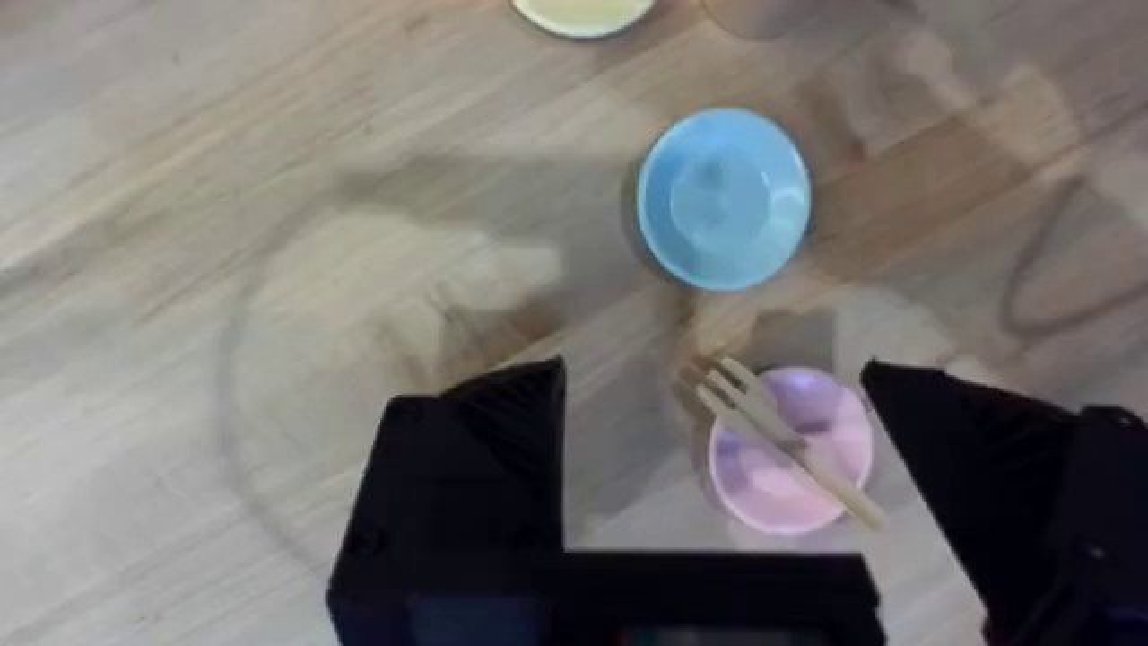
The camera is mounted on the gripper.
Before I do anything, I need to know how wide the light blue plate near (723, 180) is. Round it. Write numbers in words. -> eight centimetres
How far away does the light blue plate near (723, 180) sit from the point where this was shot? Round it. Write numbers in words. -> thirty centimetres
